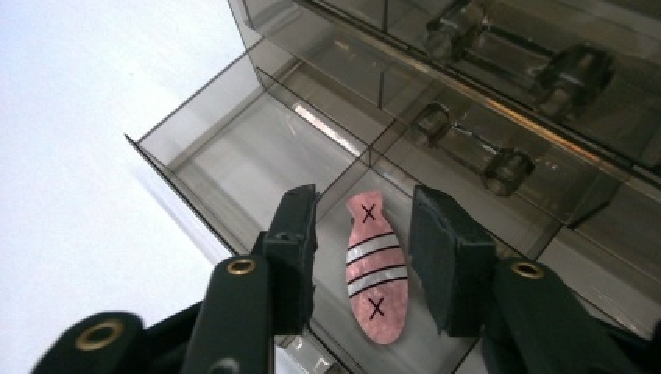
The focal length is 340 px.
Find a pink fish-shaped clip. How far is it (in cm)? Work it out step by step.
Pixel: (378, 275)
Edges: (377, 190), (377, 342)
Size in pixels = 342 - 190 = 152 px
Actual size ≈ 5.2 cm
Distance = focal length × actual size / size in pixels = 340 × 5.2 / 152 = 11.6 cm
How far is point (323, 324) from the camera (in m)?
0.129
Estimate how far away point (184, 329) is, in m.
0.064
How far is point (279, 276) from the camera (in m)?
0.071
